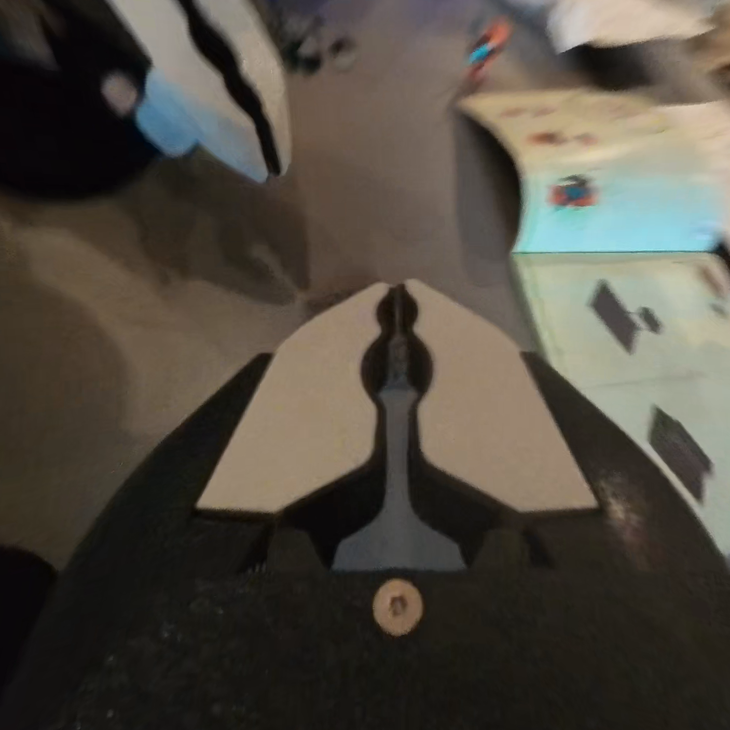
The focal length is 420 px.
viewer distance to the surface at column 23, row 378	0.21 meters
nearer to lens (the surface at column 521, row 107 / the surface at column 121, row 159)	the surface at column 121, row 159
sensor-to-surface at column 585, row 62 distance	0.40 meters
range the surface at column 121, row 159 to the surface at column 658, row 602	0.32 meters
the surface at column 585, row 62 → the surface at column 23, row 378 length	0.55 meters
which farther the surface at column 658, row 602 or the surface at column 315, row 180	the surface at column 315, row 180
